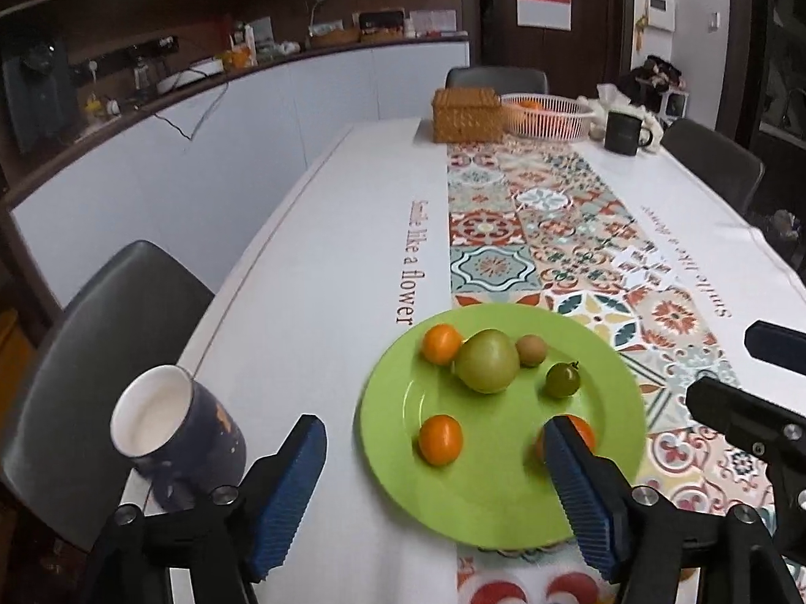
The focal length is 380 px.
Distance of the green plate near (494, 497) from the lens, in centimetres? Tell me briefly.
Approximately 23.2 cm.
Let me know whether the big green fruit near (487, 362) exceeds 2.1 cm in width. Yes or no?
yes
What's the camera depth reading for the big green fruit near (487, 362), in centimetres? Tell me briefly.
27.4 cm or so.
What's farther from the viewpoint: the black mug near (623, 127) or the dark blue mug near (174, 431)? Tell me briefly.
The black mug, by depth.
